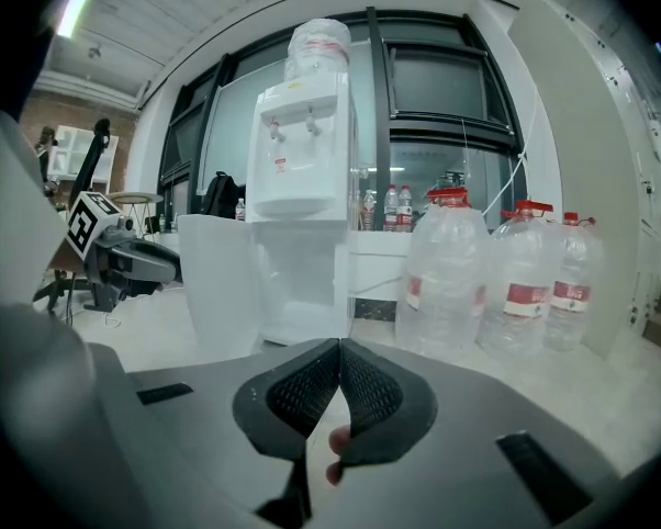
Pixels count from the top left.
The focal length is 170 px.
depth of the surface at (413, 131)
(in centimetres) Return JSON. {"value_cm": 74.7}
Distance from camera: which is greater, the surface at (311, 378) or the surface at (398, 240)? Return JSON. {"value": "surface at (398, 240)"}
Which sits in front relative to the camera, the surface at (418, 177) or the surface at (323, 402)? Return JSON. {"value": "surface at (323, 402)"}
